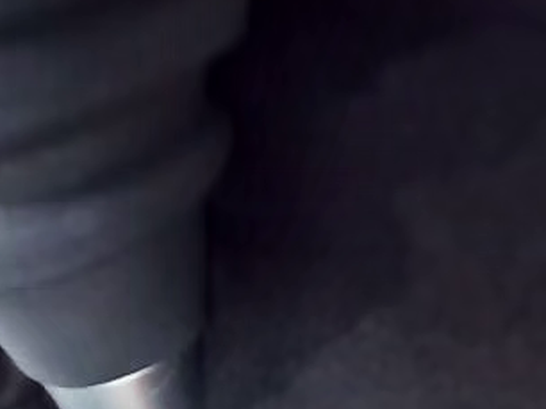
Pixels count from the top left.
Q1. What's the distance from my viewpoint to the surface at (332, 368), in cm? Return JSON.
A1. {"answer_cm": 6.8}

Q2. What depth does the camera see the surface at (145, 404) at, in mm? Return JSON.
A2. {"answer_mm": 64}

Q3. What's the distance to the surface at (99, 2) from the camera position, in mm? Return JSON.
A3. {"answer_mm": 42}

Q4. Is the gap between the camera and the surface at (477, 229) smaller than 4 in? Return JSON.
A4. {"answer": true}

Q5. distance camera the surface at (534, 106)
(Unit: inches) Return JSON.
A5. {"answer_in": 2.6}

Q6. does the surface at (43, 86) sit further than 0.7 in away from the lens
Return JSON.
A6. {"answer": true}

